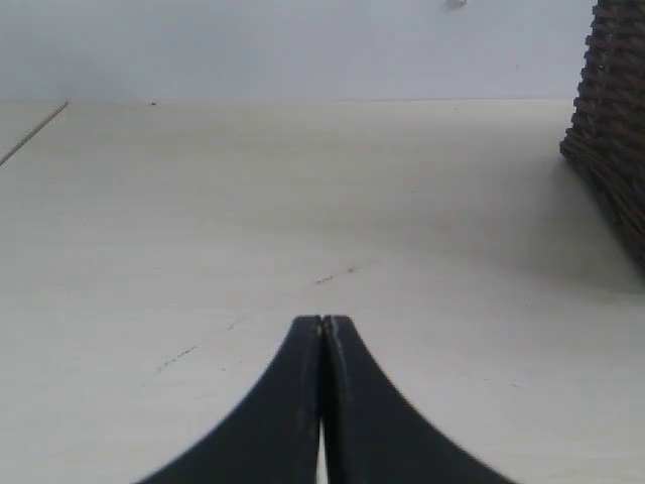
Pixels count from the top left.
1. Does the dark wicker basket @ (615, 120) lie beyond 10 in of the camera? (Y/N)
Y
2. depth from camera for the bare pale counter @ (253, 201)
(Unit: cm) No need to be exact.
48
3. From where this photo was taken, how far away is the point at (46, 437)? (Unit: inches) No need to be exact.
11
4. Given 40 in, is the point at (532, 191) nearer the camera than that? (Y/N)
Y
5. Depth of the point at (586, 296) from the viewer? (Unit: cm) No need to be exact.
37
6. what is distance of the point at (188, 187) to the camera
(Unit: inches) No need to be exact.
20
